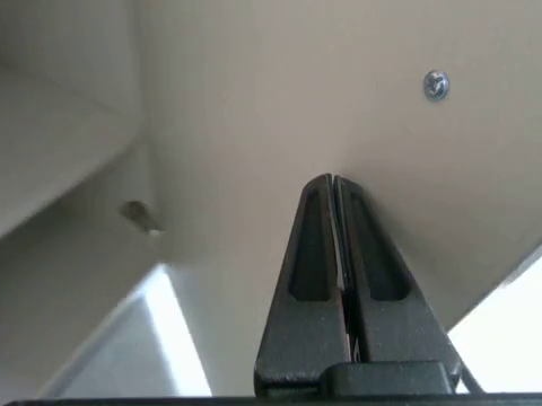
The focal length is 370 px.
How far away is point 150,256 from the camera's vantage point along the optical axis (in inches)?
25.72

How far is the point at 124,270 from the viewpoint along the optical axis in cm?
61.6

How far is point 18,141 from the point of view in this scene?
431 millimetres

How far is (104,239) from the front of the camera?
641 mm

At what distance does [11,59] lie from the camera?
0.517 meters

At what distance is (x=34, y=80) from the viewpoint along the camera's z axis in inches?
20.10

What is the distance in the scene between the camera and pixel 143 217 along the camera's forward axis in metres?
0.576

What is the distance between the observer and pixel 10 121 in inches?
17.92

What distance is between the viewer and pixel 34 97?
0.488m
